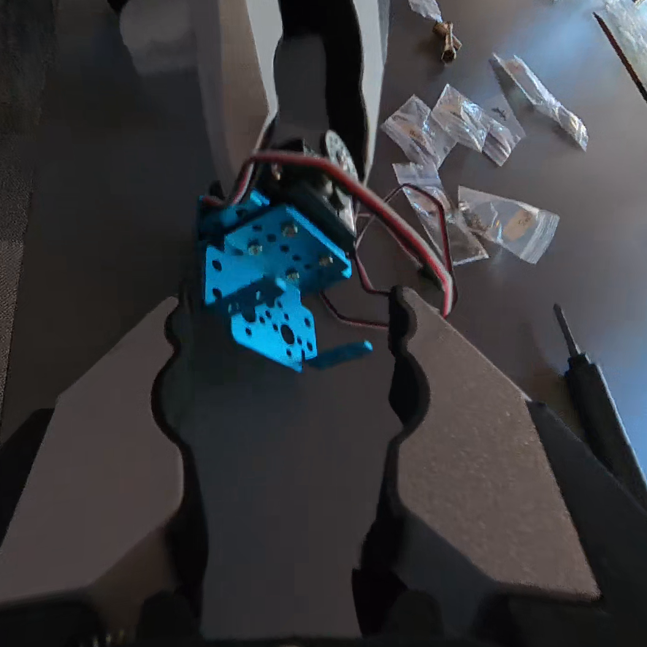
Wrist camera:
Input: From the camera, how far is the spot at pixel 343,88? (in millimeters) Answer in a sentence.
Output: Relative to the camera, the spot at pixel 343,88 sits at a depth of 188 mm.
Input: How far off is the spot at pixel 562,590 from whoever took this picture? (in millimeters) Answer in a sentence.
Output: From the viewpoint of this photo, the spot at pixel 562,590 is 63 mm away.
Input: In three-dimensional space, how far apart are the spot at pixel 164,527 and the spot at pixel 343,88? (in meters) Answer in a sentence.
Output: The vector from the spot at pixel 164,527 to the spot at pixel 343,88 has a length of 0.170 m.
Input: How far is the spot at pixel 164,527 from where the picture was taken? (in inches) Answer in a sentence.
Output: The distance from the camera to the spot at pixel 164,527 is 2.7 in.
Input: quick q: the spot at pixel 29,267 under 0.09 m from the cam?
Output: no
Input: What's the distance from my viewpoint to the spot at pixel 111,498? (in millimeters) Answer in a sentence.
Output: The camera is separated from the spot at pixel 111,498 by 71 mm.
